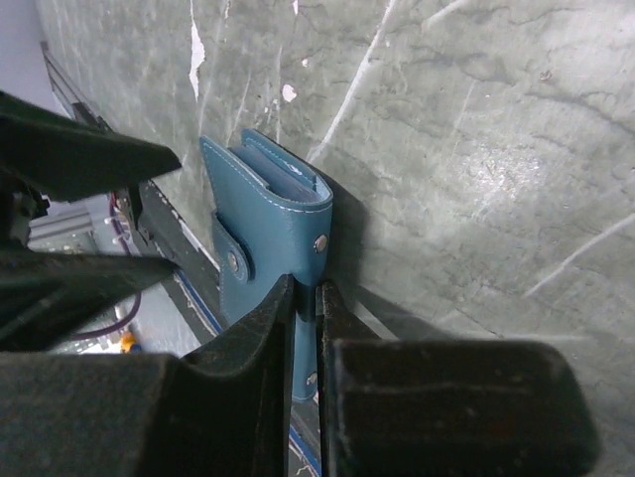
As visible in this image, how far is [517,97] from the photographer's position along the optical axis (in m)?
0.084

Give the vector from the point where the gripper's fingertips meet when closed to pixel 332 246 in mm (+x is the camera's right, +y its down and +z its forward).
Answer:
(6, -12, 4)

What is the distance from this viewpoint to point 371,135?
0.120 meters

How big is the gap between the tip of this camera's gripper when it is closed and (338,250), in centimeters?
1.4

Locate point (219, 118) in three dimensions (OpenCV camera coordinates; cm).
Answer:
(-5.3, -5.9, 19.7)

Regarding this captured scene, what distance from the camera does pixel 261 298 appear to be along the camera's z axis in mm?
170

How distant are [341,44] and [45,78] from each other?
68.0 cm

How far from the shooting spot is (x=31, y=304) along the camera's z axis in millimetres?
145

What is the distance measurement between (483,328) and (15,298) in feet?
0.530

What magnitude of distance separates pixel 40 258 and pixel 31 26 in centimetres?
60.0

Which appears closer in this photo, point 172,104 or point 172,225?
point 172,104

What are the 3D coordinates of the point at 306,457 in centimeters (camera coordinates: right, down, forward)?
(-1.1, 12.9, 22.5)

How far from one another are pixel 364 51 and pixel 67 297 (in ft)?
0.461

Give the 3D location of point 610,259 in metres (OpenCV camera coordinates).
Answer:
(0.059, 0.005, 0.079)

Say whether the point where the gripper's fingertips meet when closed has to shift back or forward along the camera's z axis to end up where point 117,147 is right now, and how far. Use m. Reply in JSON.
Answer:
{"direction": "forward", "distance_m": 0.036}

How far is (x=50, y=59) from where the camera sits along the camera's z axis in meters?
0.560

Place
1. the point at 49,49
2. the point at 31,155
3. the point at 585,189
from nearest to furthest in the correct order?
the point at 585,189 < the point at 31,155 < the point at 49,49

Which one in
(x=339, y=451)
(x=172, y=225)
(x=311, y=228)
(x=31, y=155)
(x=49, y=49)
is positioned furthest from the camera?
(x=49, y=49)

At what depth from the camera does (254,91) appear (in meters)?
0.165

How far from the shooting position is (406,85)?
0.345ft

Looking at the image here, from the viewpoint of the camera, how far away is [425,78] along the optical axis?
0.100 metres

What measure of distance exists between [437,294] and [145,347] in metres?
0.661

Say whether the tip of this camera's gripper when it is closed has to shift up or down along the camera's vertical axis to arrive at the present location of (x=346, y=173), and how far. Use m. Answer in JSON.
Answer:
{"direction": "up", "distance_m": 0.038}

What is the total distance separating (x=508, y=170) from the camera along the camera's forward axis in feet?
0.296

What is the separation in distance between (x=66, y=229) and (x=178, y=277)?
0.529m

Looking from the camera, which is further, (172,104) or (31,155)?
(172,104)

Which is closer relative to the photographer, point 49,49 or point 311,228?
point 311,228
